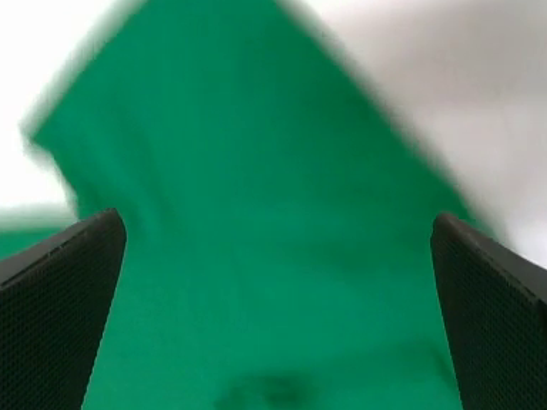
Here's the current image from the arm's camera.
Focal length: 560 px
Which is the far one, the point at (416, 70) or the point at (215, 116)?
Options: the point at (416, 70) | the point at (215, 116)
Answer:
the point at (215, 116)
What's the camera's distance to the point at (332, 14)?
Options: 9.6 centimeters | 19.8 centimeters
Answer:
19.8 centimeters
Which is nearer in depth, the point at (42, 2) or the point at (83, 201)?
Options: the point at (42, 2) | the point at (83, 201)
Answer:
the point at (42, 2)
Depth of the point at (527, 308) from the viewer?
Options: 8.7 centimeters | 17.0 centimeters
Answer:
8.7 centimeters
Depth to the point at (60, 66), please.
Options: 8.4 centimeters | 12.1 centimeters | 25.2 centimeters | 17.5 centimeters
Answer:
25.2 centimeters
Judging from the image, how far is the point at (527, 308) from the point at (60, 66)?
Options: 22.8 centimeters | 234.7 centimeters | 107.9 centimeters | 49.6 centimeters
Answer:
22.8 centimeters
what is distance between the point at (332, 14) and the point at (42, 2)
Options: 12.6 centimeters | 21.1 centimeters | 7.5 centimeters
Answer:
12.6 centimeters
